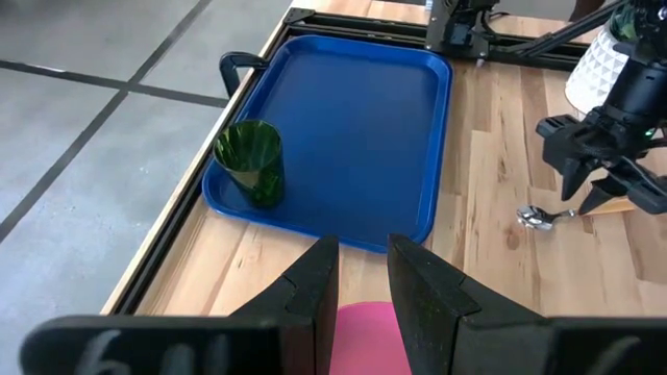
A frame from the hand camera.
Query: What is the distance between the camera and point <314, 57> (inches)? Leave out the unit.
Result: 28.4
Query: Say which is nearer to the lens: point <196, 232> or point <585, 130>.
Result: point <585, 130>
Query: Now determine: point <255, 133> or point <398, 259>, which is farther from the camera?
Result: point <255, 133>
Query: distance from camera to point <257, 170> (inches)? Leave out the unit.
Result: 16.9
Query: Say the depth of point <212, 264>. I need it in inches. Leave out the unit.
Result: 18.6
